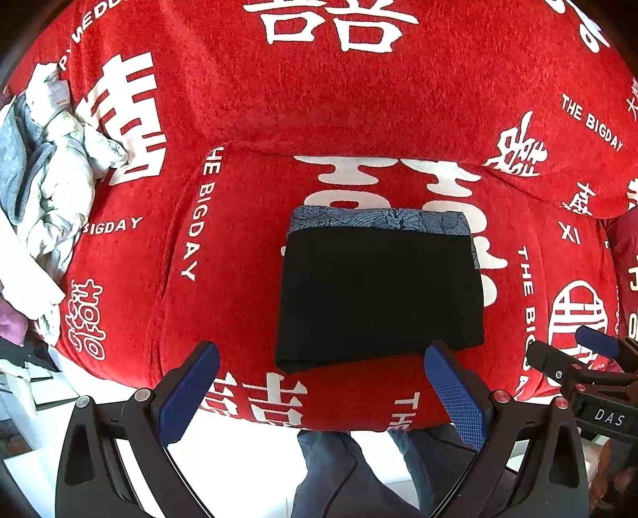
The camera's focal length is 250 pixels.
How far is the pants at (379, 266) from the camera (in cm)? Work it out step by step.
Physical size ≈ 19.0 cm
Opposite edges: (379, 208), (379, 358)
Apparent size = 358 − 208 = 150 px
Distance = focal length × physical size ÷ apparent size = 250 × 19.0 ÷ 150 = 31.7 cm
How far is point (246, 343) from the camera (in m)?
0.341
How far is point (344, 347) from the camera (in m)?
0.278
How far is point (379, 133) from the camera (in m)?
0.363
